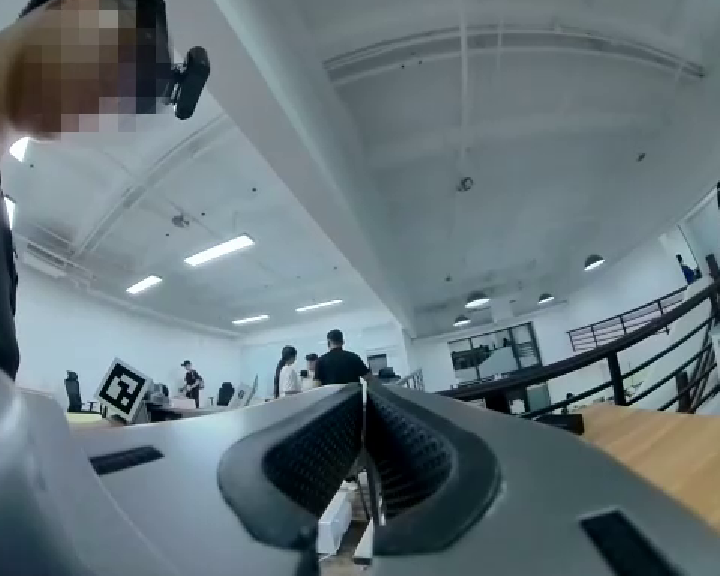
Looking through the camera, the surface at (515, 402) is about 679 centimeters away.
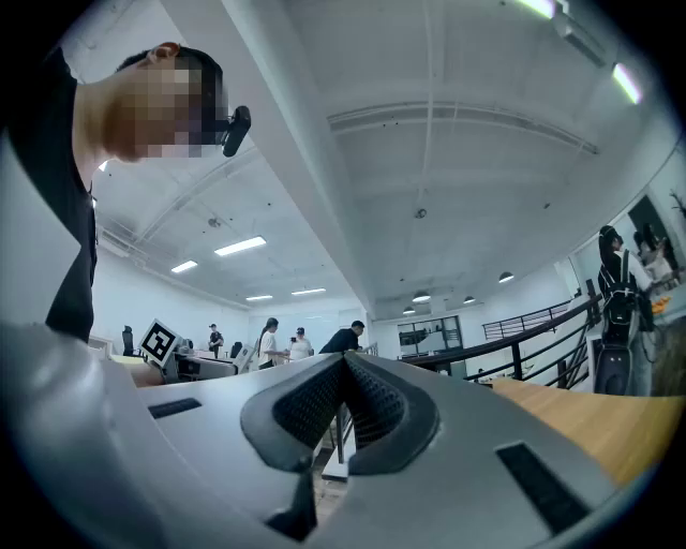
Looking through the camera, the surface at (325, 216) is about 130 centimeters away.
